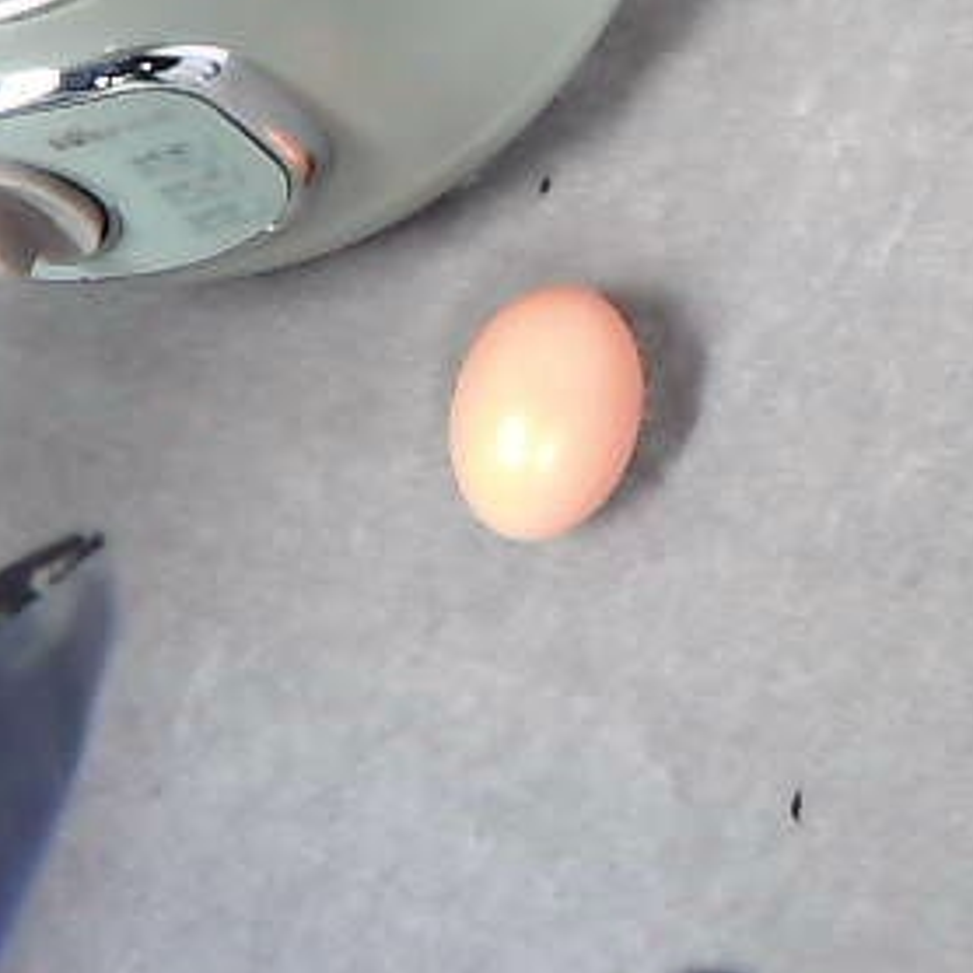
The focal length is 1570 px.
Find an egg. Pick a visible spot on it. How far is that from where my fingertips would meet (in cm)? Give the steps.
Where the fingertips would meet: at (691, 576), depth ≈ 13.4 cm
Egg: at (544, 418), depth ≈ 34.2 cm
Ahead = object depth - fingertip depth = 34.2 - 13.4 = 20.8 cm
Right of the fingertips ≈ -3.2 cm
Down from the fingertips ≈ 0.6 cm
Total distance = sqrt(ahead^2 + right^2 + down^2) = sqrt(20.8^2 + (-3.2)^2 + 0.6^2) = 21.1 cm
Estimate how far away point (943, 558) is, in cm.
34.8
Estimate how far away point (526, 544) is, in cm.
37.1
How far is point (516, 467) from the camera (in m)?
0.342
